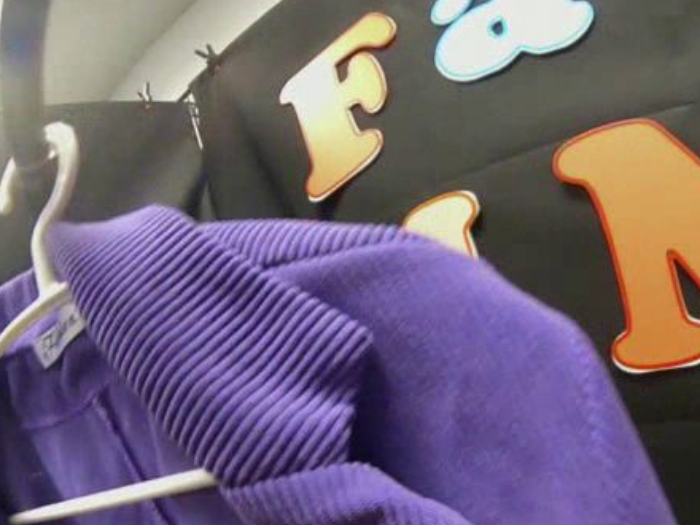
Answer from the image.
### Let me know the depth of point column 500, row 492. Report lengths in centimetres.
12 centimetres.

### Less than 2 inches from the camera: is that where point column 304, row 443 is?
No.

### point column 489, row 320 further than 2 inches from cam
Yes.

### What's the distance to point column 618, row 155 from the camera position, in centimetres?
48 centimetres.

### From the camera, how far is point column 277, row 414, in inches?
5 inches.

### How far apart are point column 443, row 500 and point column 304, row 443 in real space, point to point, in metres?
0.04 metres.

